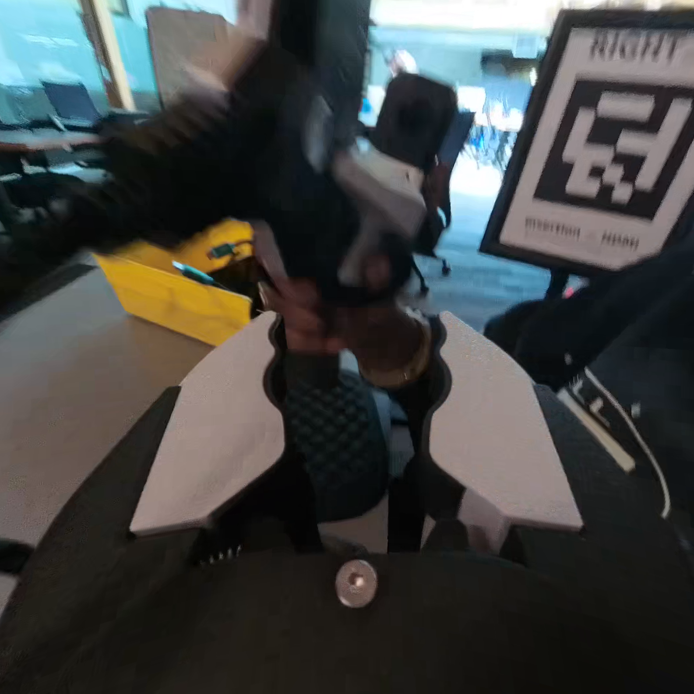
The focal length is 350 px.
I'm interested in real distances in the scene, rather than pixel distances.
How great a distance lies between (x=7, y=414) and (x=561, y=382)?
53.9 cm

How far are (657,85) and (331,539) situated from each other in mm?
610

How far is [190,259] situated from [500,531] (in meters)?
0.671

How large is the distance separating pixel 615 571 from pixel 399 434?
40.5cm

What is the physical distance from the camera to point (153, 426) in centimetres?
8.1

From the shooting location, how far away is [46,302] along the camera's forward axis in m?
0.579

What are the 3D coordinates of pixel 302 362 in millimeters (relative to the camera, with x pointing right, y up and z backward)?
(-24, -8, -201)

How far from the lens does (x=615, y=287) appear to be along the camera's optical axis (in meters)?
0.275

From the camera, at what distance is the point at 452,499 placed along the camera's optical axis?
69 mm

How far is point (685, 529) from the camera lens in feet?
0.534

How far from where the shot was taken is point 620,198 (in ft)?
1.470

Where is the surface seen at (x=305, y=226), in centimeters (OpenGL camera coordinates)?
(-1.3, 3.9, -11.3)

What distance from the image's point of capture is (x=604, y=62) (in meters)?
0.412

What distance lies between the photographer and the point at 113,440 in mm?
358

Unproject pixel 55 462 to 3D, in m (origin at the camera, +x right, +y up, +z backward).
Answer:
(-0.266, -0.105, -0.338)

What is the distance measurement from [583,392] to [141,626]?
0.931 ft

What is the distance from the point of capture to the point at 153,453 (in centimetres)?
7.5

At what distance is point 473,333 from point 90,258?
0.843 metres
